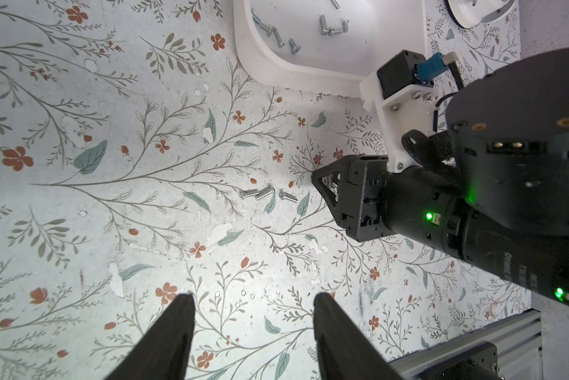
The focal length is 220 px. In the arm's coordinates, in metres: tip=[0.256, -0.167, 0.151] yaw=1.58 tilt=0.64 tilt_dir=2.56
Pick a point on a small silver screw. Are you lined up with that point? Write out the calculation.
Small silver screw: pixel (284, 195)
Where the gripper would land if it went straight down: (203, 239)
Offset right in the picture ≈ 0.094 m
Offset up in the picture ≈ 0.040 m
Picture right, in the arm's axes = (cos(yaw), sin(yaw)) = (cos(1.58), sin(1.58)) = (-0.009, 1.000)
Picture up, in the arm's axes = (-sin(yaw), cos(yaw)) = (-1.000, -0.009)
Move = offset right × picture right + offset up × picture up = 0.094 × (-0.009, 1.000) + 0.040 × (-1.000, -0.009) = (-0.041, 0.094) m
Target = tip + move = (0.256, -0.167) + (-0.041, 0.094) = (0.215, -0.073) m
Length of the move = √((-0.041)² + 0.094²) = 0.103 m
Lined up (within 0.02 m)? 0.103 ≥ 0.02, so no
